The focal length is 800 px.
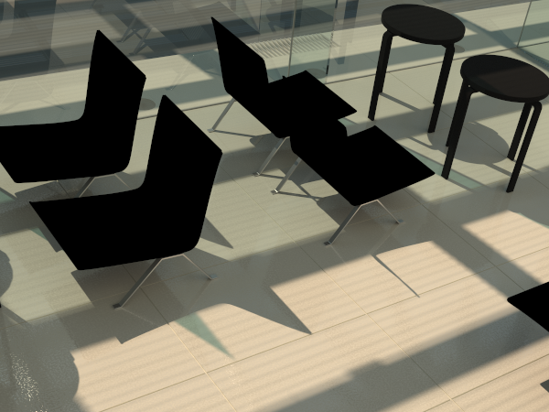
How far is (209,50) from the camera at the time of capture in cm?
669

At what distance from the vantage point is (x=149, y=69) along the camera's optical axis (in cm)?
648

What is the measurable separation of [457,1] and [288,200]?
3108 mm

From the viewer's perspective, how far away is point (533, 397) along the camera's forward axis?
445 centimetres

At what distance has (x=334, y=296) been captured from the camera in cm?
506

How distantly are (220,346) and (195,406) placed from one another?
49 cm

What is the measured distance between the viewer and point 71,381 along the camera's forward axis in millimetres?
4251

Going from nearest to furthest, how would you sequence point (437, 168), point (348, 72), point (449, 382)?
point (449, 382), point (437, 168), point (348, 72)

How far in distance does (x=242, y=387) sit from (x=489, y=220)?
8.46 ft

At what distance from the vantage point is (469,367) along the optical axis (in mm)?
4620

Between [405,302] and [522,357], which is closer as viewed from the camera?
[522,357]

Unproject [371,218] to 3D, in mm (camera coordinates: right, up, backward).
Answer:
(699, -87, -5833)

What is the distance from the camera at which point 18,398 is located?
4.12 meters

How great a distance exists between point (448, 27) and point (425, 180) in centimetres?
128

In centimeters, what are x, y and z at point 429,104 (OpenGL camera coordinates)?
(138, 88, -741)

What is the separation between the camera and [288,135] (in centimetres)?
611

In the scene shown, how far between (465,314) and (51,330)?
8.27ft

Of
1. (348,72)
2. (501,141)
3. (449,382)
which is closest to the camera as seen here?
(449,382)

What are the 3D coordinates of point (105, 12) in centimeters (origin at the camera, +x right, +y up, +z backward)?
(-115, 129, -608)

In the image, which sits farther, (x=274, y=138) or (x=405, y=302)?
(x=274, y=138)

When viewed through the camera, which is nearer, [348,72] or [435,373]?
[435,373]

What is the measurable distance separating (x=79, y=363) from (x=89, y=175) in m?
1.44

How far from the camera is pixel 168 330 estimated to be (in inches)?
183
